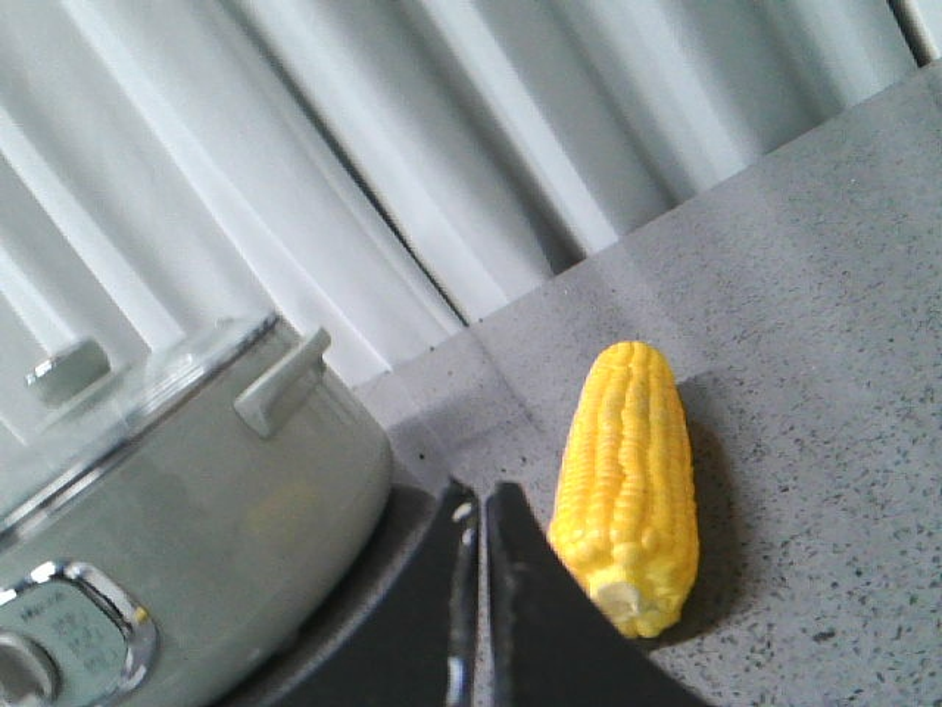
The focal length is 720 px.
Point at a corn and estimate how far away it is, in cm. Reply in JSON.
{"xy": [623, 529], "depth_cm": 22.0}
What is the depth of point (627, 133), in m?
0.67
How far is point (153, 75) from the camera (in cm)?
68.0
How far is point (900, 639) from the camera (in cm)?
18.5
